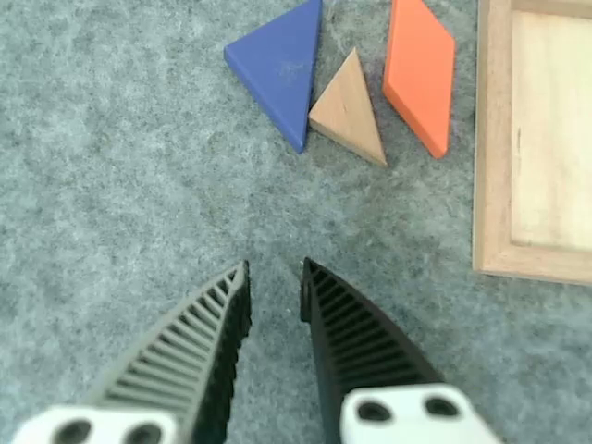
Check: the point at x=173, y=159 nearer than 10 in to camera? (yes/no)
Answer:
Yes.
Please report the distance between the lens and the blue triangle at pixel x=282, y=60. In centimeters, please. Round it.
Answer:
16 cm.
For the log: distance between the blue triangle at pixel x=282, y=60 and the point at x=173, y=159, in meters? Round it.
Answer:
0.06 m.
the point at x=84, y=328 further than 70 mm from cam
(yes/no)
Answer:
Yes.
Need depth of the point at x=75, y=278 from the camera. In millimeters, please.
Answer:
148 mm.
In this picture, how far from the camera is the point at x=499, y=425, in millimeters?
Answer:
141 mm.
